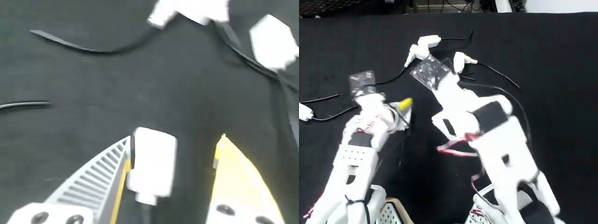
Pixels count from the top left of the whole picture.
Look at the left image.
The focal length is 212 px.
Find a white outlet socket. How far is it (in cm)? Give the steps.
Location: (152, 163)
Endpoints: (146, 204), (157, 130)
Apparent size = sqrt((157 - 146)^2 + (204 - 130)^2) = 75 px
True size ≈ 5.8 cm
Depth = focal length * true size / apparent size = 212 * 5.8 / 75 = 16.4 cm
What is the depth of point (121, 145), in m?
0.120
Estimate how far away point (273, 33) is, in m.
0.237
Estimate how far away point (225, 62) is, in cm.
24.2
